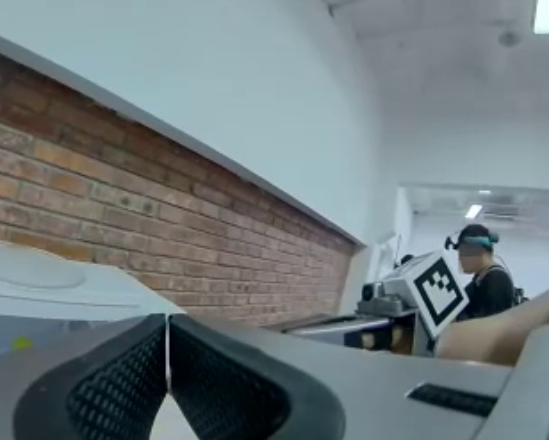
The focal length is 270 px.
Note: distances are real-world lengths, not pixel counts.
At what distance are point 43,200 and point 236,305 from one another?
96.8cm

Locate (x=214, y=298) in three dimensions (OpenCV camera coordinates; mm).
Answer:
(-232, 331, 1107)

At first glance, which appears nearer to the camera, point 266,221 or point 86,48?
point 86,48

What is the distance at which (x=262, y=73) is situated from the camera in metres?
0.963

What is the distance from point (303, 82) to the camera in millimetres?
1272

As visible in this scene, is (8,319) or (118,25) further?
(118,25)

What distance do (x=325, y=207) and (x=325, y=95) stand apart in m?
0.636

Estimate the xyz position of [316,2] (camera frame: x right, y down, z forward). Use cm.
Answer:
(35.6, -126.8, 141.0)

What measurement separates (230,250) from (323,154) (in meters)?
0.774

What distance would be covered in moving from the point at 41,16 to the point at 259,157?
80.6 cm

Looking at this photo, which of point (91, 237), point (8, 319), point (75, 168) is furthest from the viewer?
point (91, 237)

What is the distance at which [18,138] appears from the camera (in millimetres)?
392

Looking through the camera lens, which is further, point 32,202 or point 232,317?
point 232,317

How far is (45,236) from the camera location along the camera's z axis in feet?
1.603

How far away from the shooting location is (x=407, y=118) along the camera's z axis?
2.913 m

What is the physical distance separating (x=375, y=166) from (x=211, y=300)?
7.442 feet

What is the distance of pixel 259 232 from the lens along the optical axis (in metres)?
1.319

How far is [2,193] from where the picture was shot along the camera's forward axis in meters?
0.383

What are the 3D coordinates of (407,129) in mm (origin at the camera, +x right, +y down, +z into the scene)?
(1458, -906, 2904)

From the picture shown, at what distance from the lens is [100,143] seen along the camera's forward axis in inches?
22.80

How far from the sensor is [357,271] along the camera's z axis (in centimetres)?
288.9

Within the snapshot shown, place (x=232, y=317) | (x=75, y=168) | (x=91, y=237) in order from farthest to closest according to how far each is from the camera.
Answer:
(x=232, y=317)
(x=91, y=237)
(x=75, y=168)

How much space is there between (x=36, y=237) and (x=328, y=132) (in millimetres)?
1526
